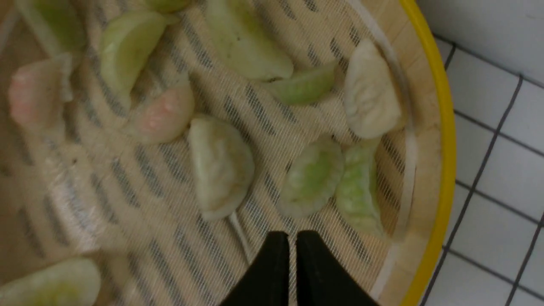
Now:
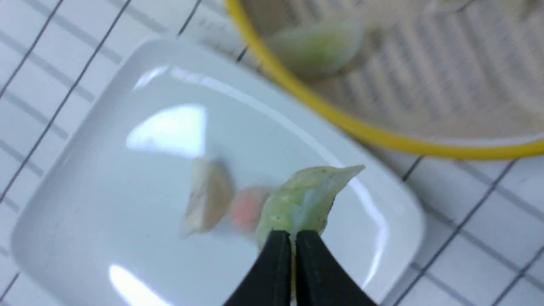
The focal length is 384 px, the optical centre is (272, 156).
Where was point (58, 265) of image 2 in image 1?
out of view
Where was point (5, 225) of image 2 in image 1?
out of view
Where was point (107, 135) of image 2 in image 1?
out of view
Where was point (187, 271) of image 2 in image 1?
out of view
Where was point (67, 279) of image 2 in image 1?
out of view
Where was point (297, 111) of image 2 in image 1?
out of view
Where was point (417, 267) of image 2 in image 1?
out of view
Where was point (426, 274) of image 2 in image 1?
out of view
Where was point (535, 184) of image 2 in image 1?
out of view
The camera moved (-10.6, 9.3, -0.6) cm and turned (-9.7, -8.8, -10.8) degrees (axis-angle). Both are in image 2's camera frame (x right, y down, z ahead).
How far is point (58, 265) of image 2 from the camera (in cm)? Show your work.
In image 1: out of view, so can't triangulate
Depth by eye ≈ 30.0 cm
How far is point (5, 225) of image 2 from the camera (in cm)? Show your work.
In image 1: out of view, so can't triangulate
Depth by eye ≈ 30.2 cm
